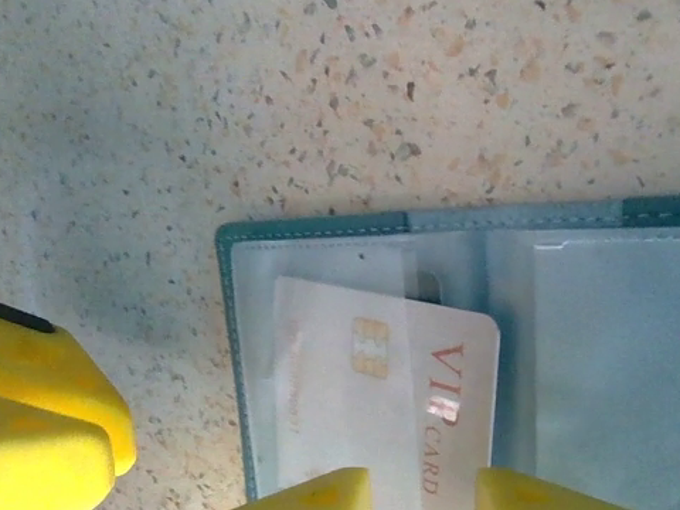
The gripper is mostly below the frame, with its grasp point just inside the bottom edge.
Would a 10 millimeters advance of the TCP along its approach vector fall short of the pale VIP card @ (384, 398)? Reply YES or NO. YES
